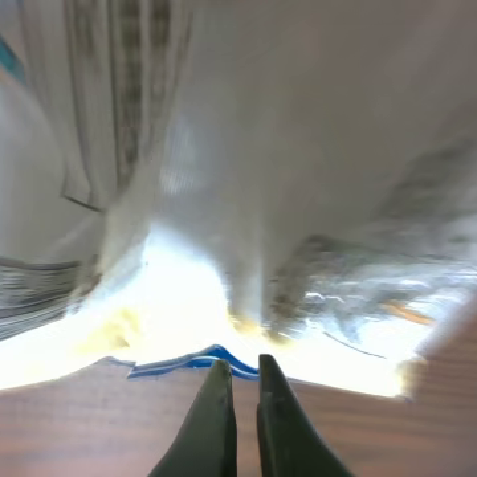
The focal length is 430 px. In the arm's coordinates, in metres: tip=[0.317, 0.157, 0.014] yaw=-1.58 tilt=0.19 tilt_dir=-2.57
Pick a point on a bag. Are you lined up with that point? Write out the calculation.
Bag: at (249, 172)
Going straight down, the gripper lands at: (221, 304)
Offset right in the picture ≈ 0.008 m
Offset up in the picture ≈ 0.038 m
Picture right, in the arm's axes = (cos(yaw), sin(yaw)) = (cos(-1.58), sin(-1.58)) = (-0.009, -1.000)
Picture up, in the arm's axes = (-sin(yaw), cos(yaw)) = (1.000, -0.009)
Move = offset right · picture right + offset up · picture up = 0.008 · (-0.009, -1.000) + 0.038 · (1.000, -0.009) = (0.038, -0.008) m
Goal = tip + move = (0.317, 0.157) + (0.038, -0.008) = (0.355, 0.149) m
Length of the move = √(0.038² + (-0.008)²) = 0.039 m
Lined up (within 0.02 m)? 0.039 ≥ 0.02, so no
